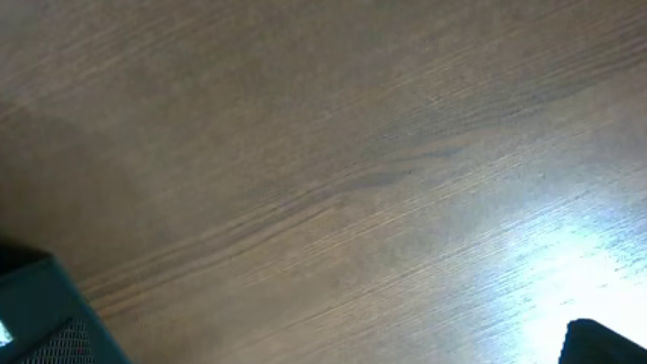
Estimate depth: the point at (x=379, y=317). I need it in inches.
16 inches
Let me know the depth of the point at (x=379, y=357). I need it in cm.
41 centimetres
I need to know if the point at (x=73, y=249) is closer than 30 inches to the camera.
yes
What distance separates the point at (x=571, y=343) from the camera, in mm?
92 millimetres
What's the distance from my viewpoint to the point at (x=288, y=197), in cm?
39 centimetres
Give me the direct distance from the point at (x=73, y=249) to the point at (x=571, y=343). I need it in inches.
15 inches
